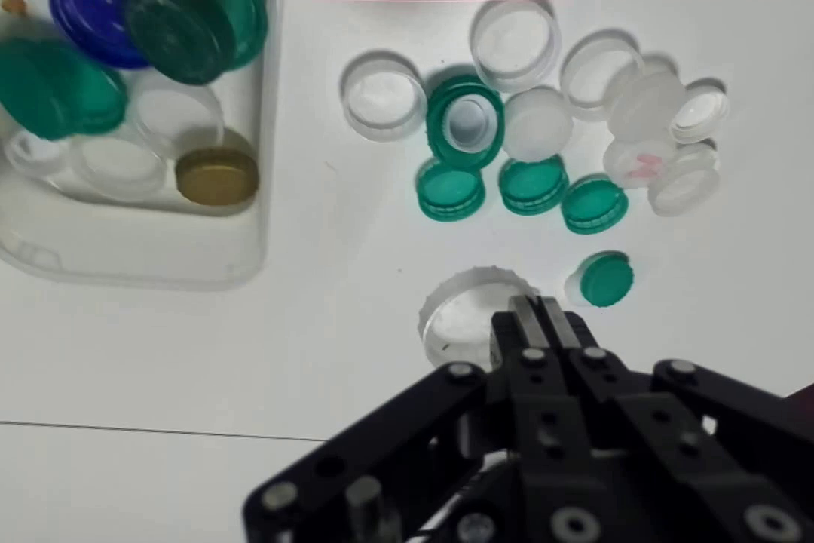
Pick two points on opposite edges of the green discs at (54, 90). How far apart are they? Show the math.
True span ≈ 4.0 cm
Edge pixels: (52, 139), (57, 41)
Span in pixels = √((57 - 52)² + (139 - 41)²) = 98 px
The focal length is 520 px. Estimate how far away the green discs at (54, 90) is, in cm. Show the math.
Depth = focal length · true span / span in pixels = 520 · 4.0 / 98 = 21.2 cm
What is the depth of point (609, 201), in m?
0.326
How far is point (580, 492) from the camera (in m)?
0.076
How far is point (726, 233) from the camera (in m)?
0.375
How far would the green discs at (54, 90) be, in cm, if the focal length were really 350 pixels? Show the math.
Depth = focal length · true span / span in pixels = 350 · 4.0 / 98 = 14.3 cm
